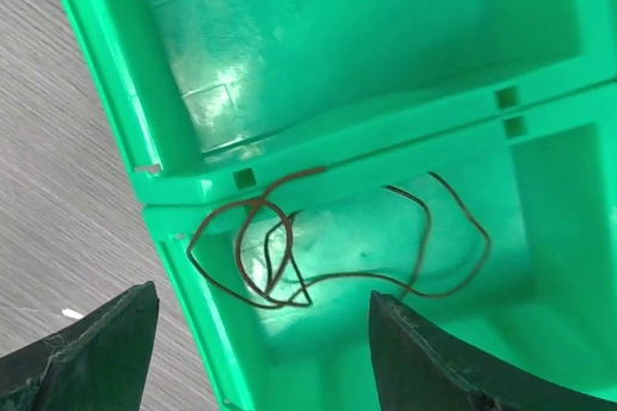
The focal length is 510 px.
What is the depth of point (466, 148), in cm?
16.6
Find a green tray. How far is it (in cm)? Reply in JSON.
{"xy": [276, 65], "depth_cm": 23.6}
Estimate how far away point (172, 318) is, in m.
0.28
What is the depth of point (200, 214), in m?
0.18
